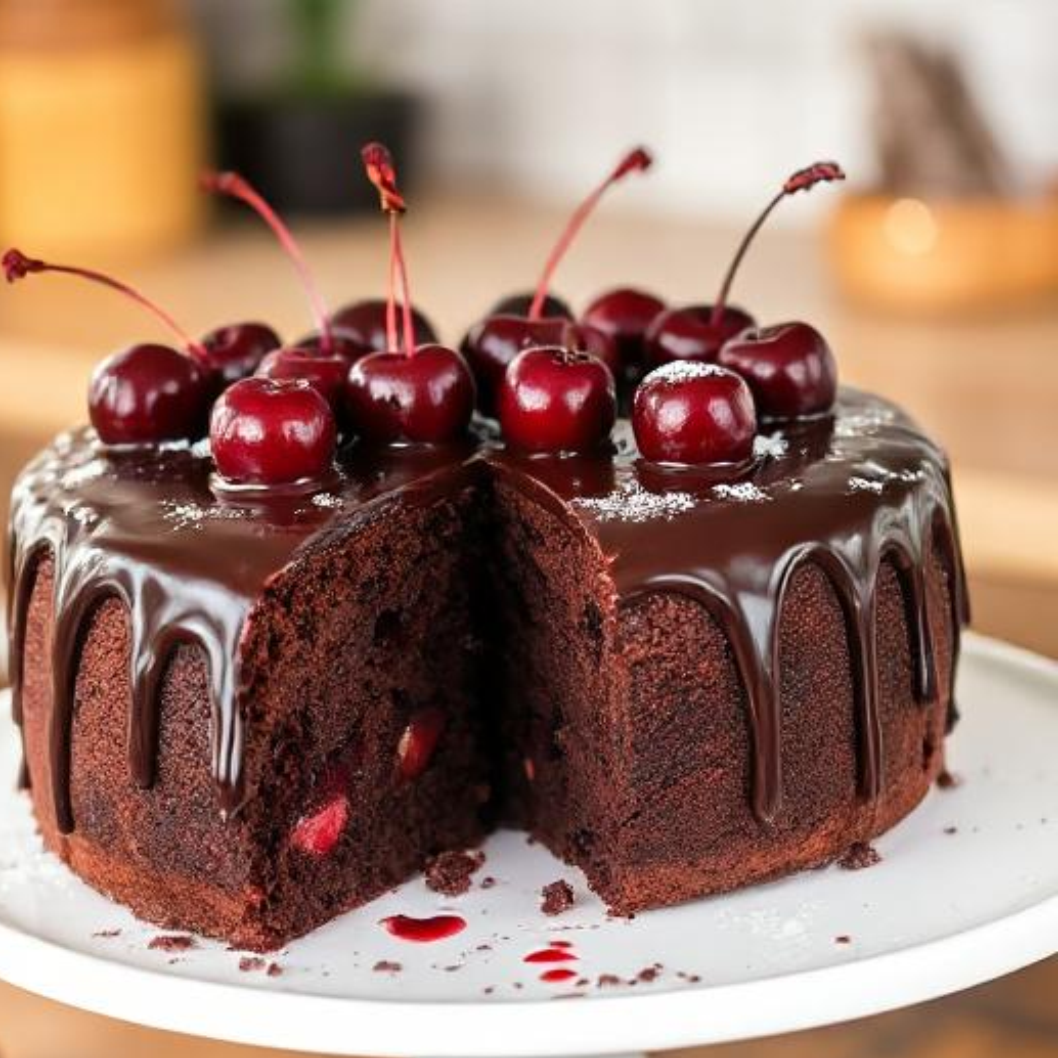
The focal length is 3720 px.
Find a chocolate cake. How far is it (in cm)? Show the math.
Position in the image: (477, 662)
Opposite edges: (19, 694), (960, 621)
Size in the image = √((960 - 19)² + (694 - 621)²) = 944 px
Real size ≈ 18.3 cm
Distance from the camera = focal length · real size / size in the image = 3720 · 18.3 / 944 = 72.1 cm
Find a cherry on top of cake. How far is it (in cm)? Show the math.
Position in the image: (406, 363)
Opposite edges: (377, 142), (416, 443)
Size in the image = √((416 - 377)² + (443 - 142)²) = 304 px
Real size ≈ 6.0 cm
Distance from the camera = focal length · real size / size in the image = 3720 · 6.0 / 304 = 73.4 cm
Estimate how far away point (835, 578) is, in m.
0.71
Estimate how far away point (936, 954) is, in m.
0.67
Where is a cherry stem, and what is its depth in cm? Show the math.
Position in the image: (395, 246)
Opposite edges: (379, 142), (408, 355)
Size in the image = √((408 - 379)² + (355 - 142)²) = 215 px
Real size ≈ 4.1 cm
Distance from the camera = focal length · real size / size in the image = 3720 · 4.1 / 215 = 70.9 cm
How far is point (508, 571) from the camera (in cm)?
75.7
